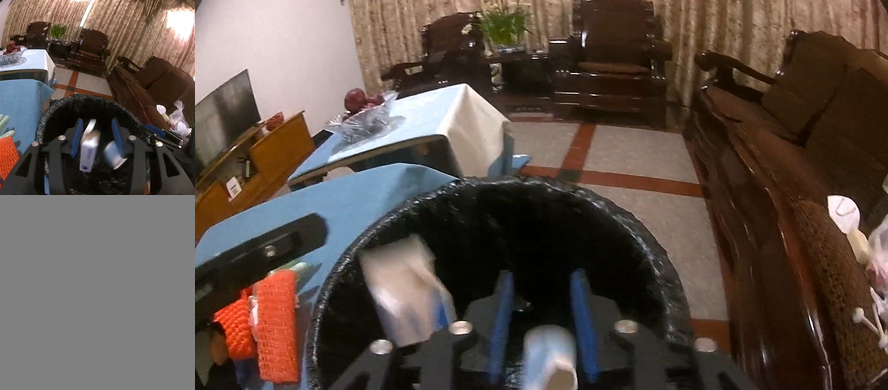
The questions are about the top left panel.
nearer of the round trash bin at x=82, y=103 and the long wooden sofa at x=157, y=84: round trash bin
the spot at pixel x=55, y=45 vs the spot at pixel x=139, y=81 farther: spot at pixel x=55, y=45
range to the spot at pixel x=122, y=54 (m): 2.4
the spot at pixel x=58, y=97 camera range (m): 1.0
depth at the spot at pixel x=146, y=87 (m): 1.4
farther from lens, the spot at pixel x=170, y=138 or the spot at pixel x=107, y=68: spot at pixel x=107, y=68
